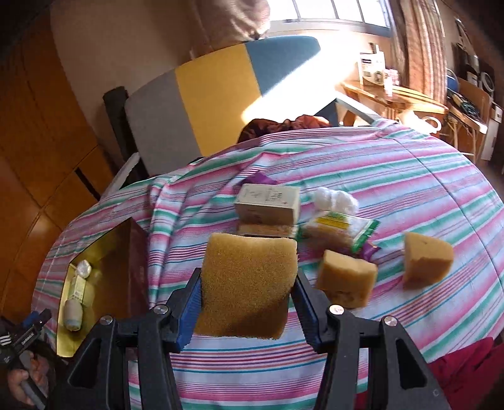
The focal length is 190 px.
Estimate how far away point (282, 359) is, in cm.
17.8
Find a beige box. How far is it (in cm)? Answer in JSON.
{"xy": [268, 205], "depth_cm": 28.7}
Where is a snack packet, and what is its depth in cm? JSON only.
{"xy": [340, 230], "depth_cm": 22.9}
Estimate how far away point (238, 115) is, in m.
0.851
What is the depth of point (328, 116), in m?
0.814
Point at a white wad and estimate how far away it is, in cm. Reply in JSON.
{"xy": [335, 198], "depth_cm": 28.2}
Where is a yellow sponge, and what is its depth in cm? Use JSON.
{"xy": [249, 284], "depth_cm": 9.8}
